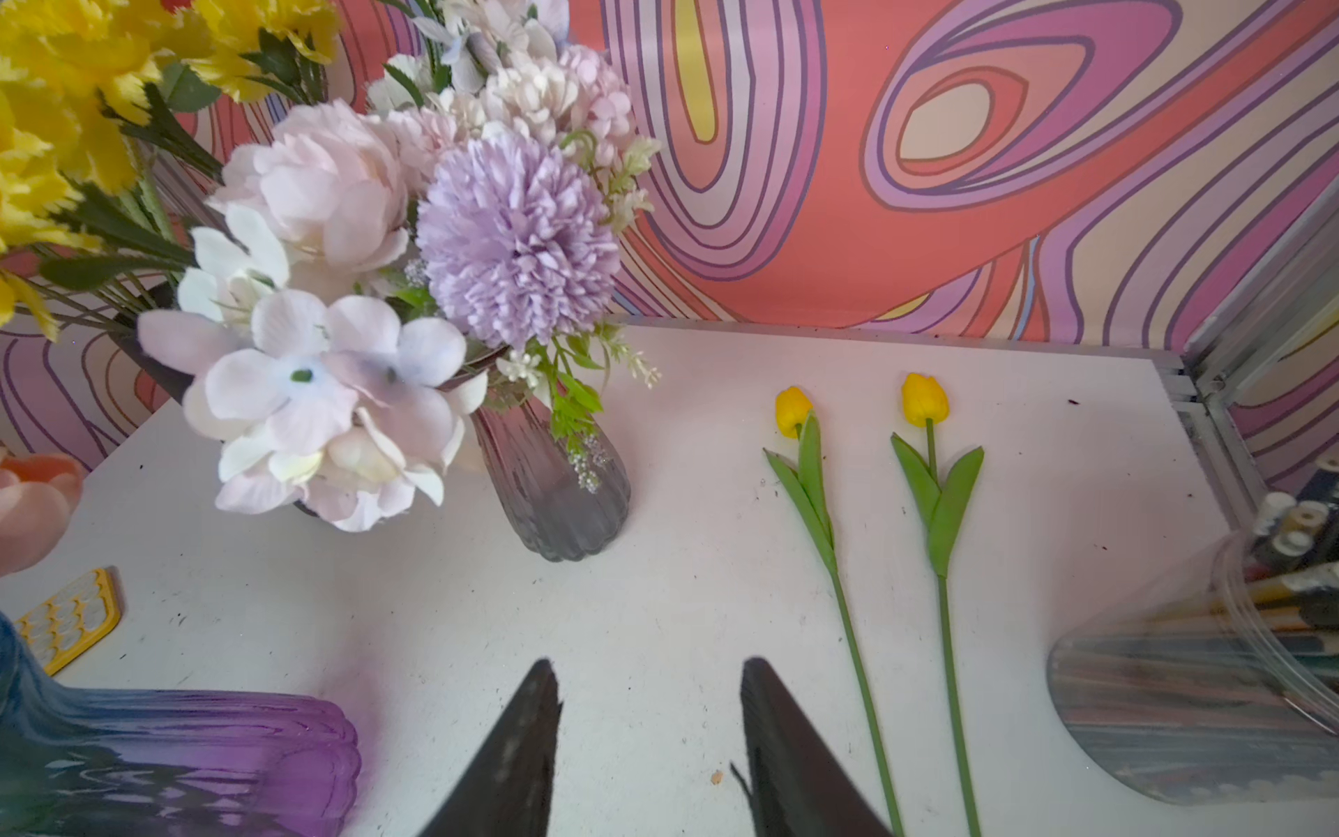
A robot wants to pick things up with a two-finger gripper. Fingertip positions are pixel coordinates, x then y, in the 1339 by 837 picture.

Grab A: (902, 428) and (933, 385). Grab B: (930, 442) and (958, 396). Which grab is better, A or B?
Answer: A

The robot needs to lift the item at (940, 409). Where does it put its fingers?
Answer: [[886, 396], [960, 420]]

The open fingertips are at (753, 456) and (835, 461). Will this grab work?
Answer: Yes

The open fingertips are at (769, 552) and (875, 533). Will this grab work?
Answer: No

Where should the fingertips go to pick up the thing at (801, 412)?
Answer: [[748, 465], [842, 448]]

